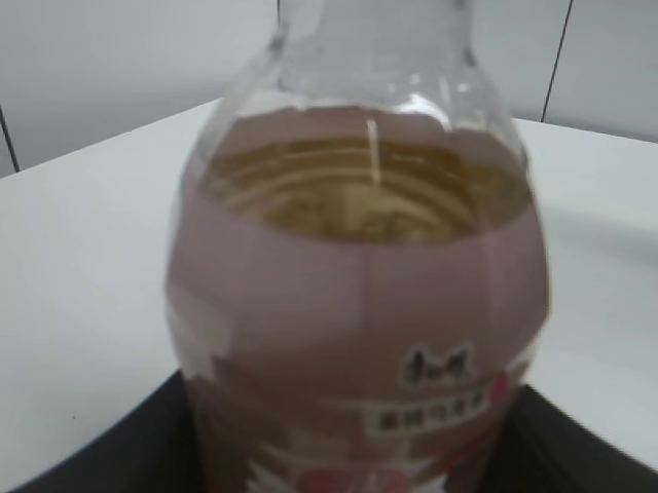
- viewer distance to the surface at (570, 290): 28.5 cm
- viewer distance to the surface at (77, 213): 28.5 cm
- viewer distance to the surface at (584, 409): 21.1 cm
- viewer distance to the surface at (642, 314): 27.6 cm
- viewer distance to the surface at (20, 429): 16.7 cm
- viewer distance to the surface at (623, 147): 52.2 cm
